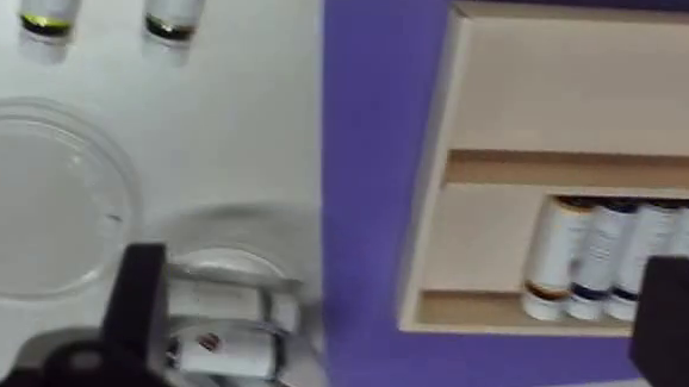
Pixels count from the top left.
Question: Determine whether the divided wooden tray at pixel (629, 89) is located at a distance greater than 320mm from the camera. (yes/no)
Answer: yes

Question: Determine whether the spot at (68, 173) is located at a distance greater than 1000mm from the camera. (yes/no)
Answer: no

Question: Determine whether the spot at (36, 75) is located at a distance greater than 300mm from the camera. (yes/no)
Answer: yes

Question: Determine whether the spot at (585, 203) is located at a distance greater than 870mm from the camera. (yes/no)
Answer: no

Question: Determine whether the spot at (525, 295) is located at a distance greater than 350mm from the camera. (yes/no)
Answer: yes

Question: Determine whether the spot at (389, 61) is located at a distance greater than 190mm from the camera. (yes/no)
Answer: yes

